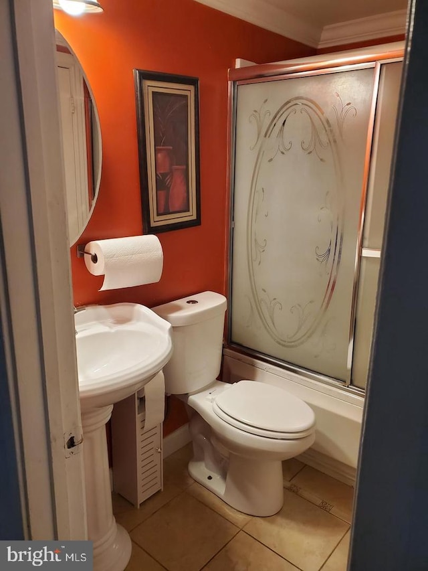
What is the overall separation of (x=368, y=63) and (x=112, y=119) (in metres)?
1.01

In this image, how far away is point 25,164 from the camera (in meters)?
0.76

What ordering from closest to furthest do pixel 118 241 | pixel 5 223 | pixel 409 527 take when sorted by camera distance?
pixel 409 527, pixel 5 223, pixel 118 241

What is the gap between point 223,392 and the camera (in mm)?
2035

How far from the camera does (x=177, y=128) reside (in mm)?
1959

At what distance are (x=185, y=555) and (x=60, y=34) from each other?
195 cm

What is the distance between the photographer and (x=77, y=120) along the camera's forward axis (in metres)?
1.62

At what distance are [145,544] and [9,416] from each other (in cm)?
129

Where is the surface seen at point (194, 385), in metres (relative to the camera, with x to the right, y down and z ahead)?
(-0.09, 0.47, 2.10)

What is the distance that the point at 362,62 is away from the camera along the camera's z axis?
1761 mm

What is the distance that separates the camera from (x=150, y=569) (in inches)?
67.5

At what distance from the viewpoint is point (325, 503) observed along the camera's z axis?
2.05 m

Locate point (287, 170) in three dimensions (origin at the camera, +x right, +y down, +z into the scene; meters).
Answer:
(0.34, -0.53, 2.09)

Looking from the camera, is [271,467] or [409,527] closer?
[409,527]

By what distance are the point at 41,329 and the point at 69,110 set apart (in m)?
1.04

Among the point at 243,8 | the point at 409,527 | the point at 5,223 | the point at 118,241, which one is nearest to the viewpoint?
the point at 409,527

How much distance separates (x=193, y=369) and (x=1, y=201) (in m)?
1.45

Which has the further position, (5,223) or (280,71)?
(280,71)

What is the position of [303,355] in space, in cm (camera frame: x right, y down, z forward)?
(44, 34, 221)

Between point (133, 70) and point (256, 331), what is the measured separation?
134cm

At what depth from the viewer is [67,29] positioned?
1.53 metres

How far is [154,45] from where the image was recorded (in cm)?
182
